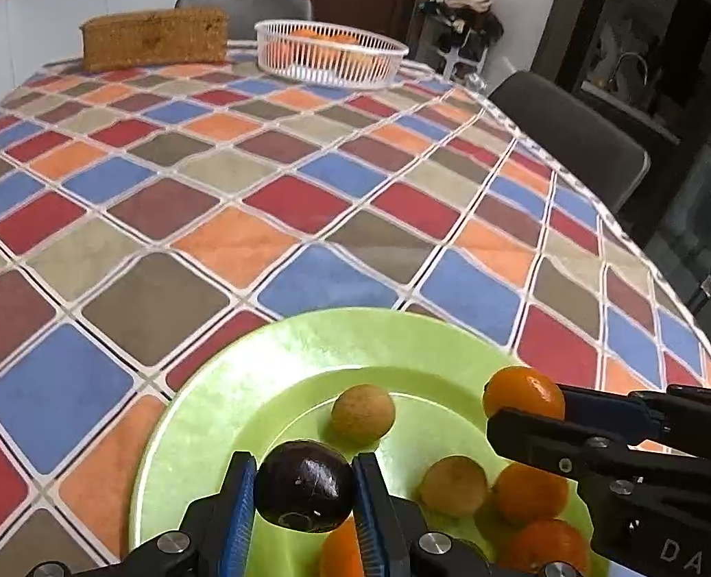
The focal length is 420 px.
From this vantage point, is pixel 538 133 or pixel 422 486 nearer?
pixel 422 486

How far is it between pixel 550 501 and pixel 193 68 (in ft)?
2.393

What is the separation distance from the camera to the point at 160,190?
12.06 inches

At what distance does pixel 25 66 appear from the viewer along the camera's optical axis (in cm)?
114.5

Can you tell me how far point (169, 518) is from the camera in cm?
12.6

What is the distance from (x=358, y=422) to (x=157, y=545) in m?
0.115

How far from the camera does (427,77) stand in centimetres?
83.4

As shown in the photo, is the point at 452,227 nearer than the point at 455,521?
No

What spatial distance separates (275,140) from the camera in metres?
0.407

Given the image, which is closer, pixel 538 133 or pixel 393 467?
pixel 393 467

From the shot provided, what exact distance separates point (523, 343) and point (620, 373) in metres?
0.097

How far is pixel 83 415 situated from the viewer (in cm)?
16.1

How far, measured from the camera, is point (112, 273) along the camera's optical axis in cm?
23.2

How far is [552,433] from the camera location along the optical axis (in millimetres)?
123

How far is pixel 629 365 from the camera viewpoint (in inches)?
11.34

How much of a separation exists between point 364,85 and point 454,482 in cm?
63.7

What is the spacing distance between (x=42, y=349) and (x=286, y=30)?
2.393 feet

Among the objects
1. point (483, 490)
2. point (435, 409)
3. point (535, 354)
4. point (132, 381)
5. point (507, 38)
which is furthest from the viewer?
point (507, 38)

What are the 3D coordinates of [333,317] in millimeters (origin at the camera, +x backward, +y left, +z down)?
(-216, 11, 15)

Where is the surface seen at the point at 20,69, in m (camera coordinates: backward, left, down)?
(-1.138, 1.285, -0.981)

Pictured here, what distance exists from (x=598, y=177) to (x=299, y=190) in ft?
1.542

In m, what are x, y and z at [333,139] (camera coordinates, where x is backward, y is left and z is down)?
(-0.440, 0.020, -0.163)

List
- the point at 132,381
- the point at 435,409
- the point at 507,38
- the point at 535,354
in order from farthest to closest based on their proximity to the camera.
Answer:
the point at 507,38, the point at 535,354, the point at 435,409, the point at 132,381
